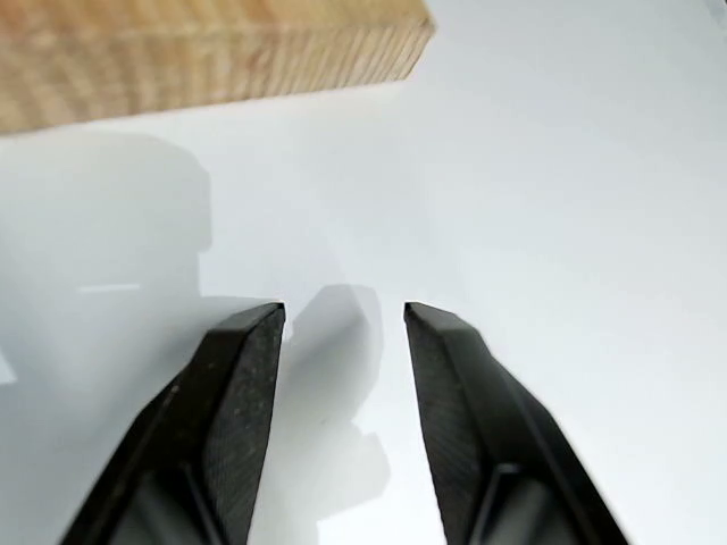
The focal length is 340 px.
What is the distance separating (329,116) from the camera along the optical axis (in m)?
0.127

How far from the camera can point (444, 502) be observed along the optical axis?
7.0cm

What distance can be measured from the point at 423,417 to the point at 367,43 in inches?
4.72

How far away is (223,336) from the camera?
7.2 centimetres

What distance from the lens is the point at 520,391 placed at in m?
0.063

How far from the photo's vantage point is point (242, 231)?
105mm

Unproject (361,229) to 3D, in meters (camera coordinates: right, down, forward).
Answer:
(0.001, -0.022, 0.122)

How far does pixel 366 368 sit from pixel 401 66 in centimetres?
11.6

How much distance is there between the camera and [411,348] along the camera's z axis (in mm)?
93

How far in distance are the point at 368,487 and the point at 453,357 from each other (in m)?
0.059

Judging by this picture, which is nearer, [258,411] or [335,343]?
[258,411]

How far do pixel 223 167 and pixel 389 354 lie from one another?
0.261 feet

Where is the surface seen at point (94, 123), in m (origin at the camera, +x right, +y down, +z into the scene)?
(-0.072, -0.046, 0.094)

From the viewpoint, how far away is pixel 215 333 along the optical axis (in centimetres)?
7.2

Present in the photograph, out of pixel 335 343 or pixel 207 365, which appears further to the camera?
pixel 335 343

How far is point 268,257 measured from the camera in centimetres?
10.7

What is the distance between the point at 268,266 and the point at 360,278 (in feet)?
0.101

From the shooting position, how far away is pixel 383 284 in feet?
0.396

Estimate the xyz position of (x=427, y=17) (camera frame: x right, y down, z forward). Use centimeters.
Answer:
(2.5, -9.9, 12.5)

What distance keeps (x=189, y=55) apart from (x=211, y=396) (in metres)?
0.087

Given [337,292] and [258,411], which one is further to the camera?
[337,292]
